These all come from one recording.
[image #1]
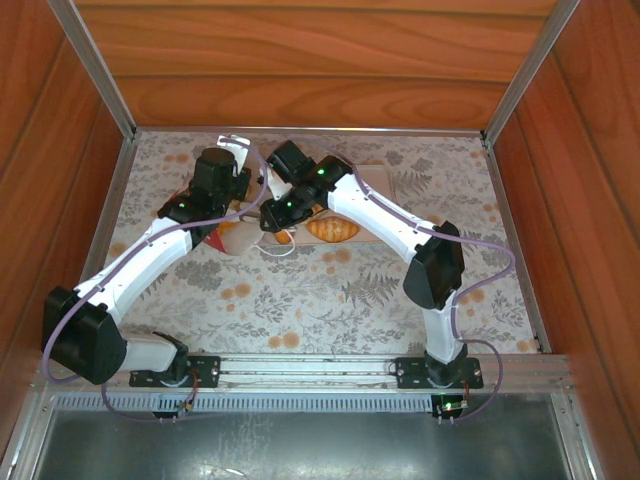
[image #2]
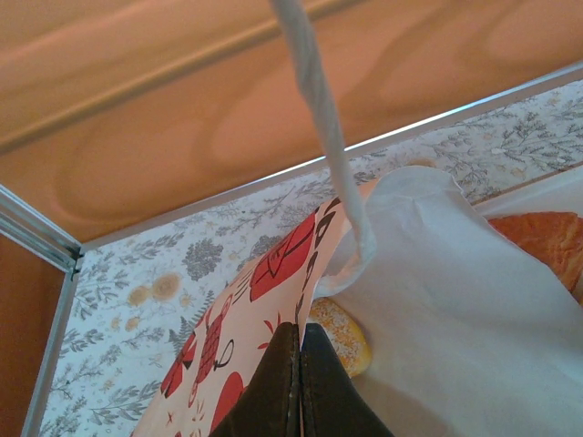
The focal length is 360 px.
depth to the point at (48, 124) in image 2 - 17 in
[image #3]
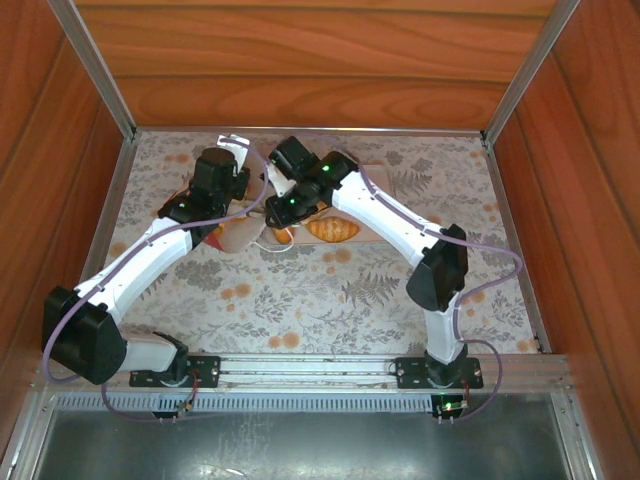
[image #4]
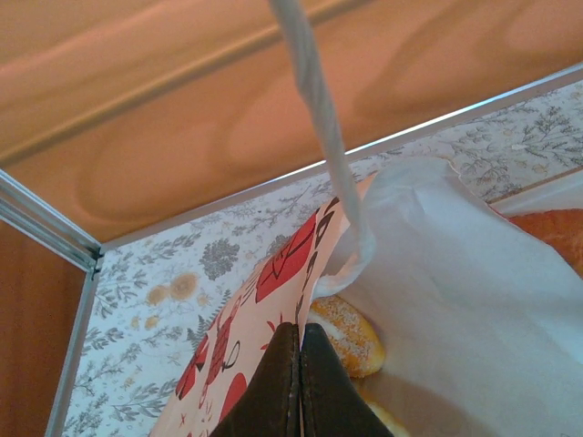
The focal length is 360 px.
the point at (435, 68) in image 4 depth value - 18 in
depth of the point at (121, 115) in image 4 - 18 in
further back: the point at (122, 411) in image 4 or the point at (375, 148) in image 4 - the point at (375, 148) in image 4
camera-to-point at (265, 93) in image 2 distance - 18 in
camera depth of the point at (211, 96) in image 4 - 18 in
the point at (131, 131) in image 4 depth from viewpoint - 18 in
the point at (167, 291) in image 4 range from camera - 18 in
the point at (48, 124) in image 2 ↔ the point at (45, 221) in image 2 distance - 7 in
